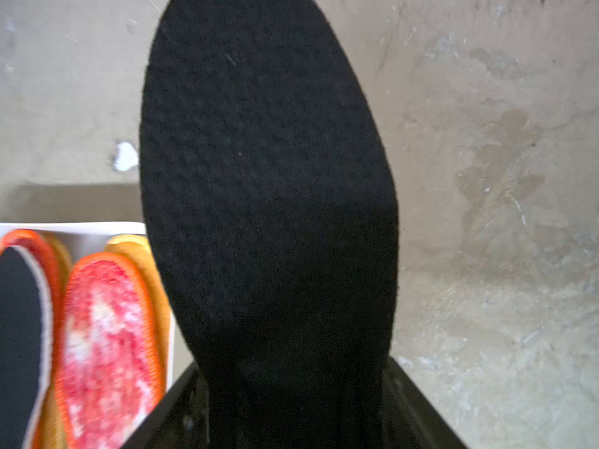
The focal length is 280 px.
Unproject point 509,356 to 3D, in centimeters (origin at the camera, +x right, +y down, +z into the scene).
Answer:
(12.2, 7.2, 17.0)

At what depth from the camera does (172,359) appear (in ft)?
0.59

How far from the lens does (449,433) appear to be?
0.07m

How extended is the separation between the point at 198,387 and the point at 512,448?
0.19m

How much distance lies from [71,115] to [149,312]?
165 millimetres

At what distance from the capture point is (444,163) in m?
0.18

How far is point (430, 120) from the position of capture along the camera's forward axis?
0.588ft

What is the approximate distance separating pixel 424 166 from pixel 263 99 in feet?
0.44

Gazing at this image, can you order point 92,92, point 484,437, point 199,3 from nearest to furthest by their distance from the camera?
point 199,3, point 484,437, point 92,92

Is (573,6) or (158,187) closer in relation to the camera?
(158,187)

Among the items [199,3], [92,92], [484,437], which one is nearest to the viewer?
[199,3]

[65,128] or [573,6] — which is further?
[65,128]

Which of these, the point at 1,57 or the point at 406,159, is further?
the point at 1,57

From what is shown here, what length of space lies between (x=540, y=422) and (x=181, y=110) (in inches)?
9.22

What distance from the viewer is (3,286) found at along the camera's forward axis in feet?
0.58

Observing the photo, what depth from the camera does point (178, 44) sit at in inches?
2.99

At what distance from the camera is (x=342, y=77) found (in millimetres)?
82

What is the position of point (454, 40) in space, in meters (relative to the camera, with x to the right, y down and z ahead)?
(0.099, -0.110, 0.179)

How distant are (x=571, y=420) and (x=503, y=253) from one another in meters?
0.09

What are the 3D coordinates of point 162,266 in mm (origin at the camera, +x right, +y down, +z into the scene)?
(-40, 12, 81)

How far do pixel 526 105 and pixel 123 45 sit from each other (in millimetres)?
288

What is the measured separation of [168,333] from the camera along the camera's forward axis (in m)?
0.18

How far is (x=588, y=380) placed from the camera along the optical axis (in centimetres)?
16.4
